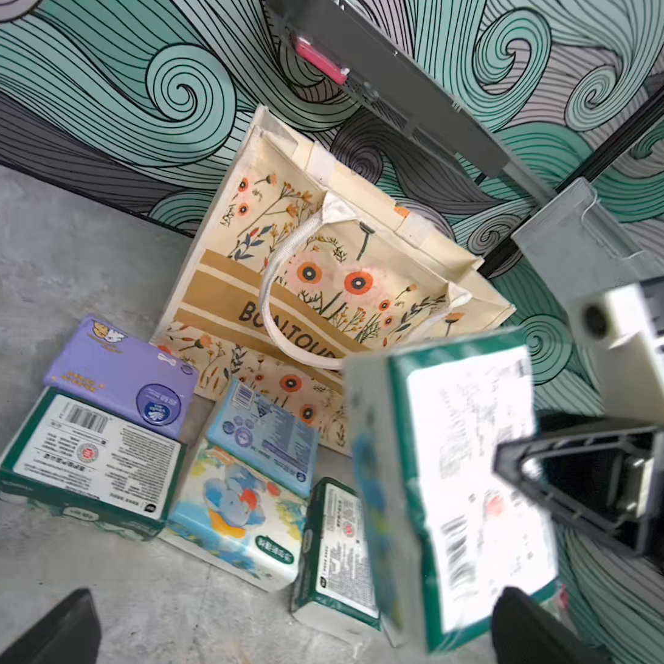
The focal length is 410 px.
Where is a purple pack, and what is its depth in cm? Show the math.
Position in the image: (110, 368)
Edges: (109, 411), (140, 340)
Apparent size = sqrt((140 - 109)^2 + (411 - 340)^2) = 77 px
Physical size ≈ 8.5 cm
Depth = focal length * physical size / apparent size = 410 * 8.5 / 77 = 45.3 cm
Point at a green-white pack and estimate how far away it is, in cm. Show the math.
Position in the image: (443, 396)
Edges: (432, 342), (471, 639)
Apparent size = sqrt((471 - 432)^2 + (639 - 342)^2) = 300 px
Physical size ≈ 13.8 cm
Depth = focal length * physical size / apparent size = 410 * 13.8 / 300 = 18.9 cm
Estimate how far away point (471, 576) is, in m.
0.201
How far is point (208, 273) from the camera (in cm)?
44.9
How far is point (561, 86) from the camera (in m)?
0.705
